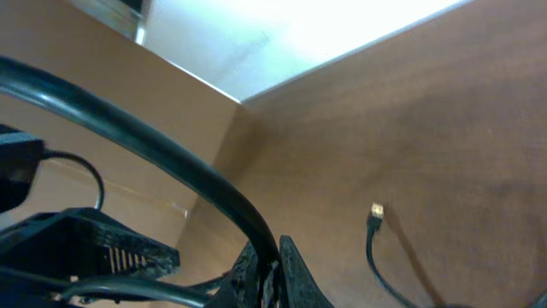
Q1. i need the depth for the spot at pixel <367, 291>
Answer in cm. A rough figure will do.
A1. Roughly 29 centimeters from the viewpoint.

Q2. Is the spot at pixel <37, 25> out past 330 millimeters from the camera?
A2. yes

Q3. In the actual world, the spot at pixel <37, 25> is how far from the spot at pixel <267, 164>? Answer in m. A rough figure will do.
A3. Approximately 0.71 meters.

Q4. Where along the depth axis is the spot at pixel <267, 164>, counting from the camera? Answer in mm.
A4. Close to 608 millimeters.

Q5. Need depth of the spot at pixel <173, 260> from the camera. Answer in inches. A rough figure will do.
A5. Its depth is about 8 inches.

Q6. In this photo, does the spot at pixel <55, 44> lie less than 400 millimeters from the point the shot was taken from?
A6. no

